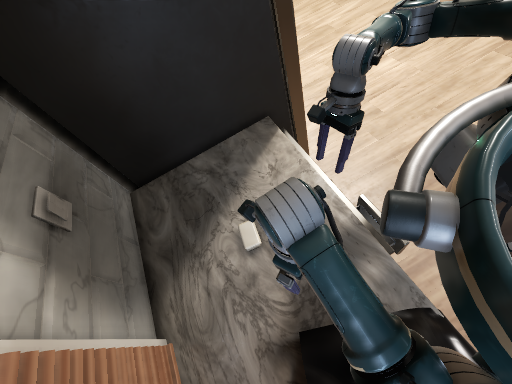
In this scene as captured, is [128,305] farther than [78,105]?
No

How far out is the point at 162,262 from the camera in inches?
28.52

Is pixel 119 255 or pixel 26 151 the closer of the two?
pixel 26 151

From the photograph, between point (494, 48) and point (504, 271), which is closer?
point (504, 271)

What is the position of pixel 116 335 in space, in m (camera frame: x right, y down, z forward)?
(-0.291, 0.300, 0.498)

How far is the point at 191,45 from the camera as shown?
66.2 cm

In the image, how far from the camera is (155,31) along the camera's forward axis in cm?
60.4

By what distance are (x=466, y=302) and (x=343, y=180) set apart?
1668 mm

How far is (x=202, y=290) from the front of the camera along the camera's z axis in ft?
2.129

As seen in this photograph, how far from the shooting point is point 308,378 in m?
0.400

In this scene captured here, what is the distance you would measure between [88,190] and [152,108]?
30.5cm

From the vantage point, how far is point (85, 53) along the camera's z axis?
57.5 cm

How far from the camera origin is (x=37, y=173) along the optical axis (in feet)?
1.746

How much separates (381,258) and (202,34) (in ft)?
2.457

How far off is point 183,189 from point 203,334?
46.6 cm

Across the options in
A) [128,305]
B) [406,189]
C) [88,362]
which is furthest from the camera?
[128,305]

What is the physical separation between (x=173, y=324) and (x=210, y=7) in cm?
83.0

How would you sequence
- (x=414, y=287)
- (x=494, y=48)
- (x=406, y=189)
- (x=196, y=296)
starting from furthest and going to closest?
(x=494, y=48), (x=196, y=296), (x=414, y=287), (x=406, y=189)

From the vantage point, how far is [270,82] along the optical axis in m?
0.855

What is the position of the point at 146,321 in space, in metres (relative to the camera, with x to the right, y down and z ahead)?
(-0.279, 0.330, 0.607)

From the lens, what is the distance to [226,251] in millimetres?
689

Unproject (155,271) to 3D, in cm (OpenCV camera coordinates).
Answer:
(-30.1, 23.8, 71.5)

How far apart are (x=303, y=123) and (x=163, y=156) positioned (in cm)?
61.9
